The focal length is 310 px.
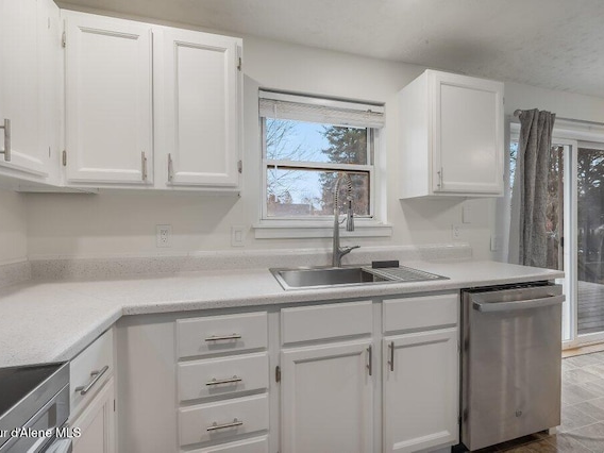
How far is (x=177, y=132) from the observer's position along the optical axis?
153 cm

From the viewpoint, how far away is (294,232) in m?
2.01

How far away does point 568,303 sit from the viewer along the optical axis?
287 centimetres

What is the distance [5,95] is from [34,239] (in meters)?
0.91

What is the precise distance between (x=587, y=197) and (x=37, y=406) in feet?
13.5

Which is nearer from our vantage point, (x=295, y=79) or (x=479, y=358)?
(x=479, y=358)

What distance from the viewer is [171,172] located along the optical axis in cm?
152

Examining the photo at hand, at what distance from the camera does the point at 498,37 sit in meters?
1.94

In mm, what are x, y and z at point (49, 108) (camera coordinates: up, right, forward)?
(487, -1044, 1316)

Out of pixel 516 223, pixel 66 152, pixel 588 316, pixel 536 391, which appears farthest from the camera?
pixel 588 316

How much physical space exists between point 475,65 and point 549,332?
74.0 inches

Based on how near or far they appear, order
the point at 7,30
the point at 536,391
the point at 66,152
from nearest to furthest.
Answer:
1. the point at 7,30
2. the point at 66,152
3. the point at 536,391

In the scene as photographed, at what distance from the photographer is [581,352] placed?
281 centimetres

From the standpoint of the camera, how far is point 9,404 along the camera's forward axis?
1.84ft

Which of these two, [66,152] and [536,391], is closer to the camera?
[66,152]

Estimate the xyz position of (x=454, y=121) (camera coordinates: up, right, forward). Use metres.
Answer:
(0.66, 0.96, 1.94)

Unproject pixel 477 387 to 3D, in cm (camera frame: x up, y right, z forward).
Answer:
(-81, 89, 155)

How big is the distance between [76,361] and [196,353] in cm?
43

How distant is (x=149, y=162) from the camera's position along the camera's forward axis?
150cm

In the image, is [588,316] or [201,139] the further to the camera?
[588,316]

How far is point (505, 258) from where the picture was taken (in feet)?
8.24

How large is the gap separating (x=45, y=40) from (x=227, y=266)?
4.26 feet

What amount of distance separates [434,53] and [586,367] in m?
2.83
